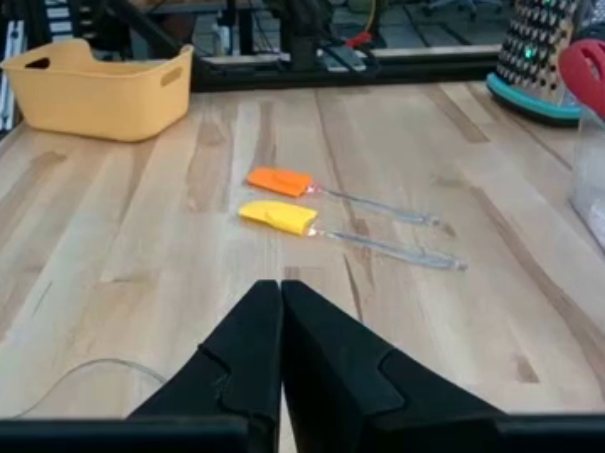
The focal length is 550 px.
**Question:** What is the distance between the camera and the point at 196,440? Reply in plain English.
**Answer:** The point at 196,440 appears at a camera distance of 0.034 m.

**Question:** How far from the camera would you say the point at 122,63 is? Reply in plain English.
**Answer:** The z-distance from the camera to the point at 122,63 is 0.678 m.

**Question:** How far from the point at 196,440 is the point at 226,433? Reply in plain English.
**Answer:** The 3D distance between the point at 226,433 and the point at 196,440 comes to 0.002 m.

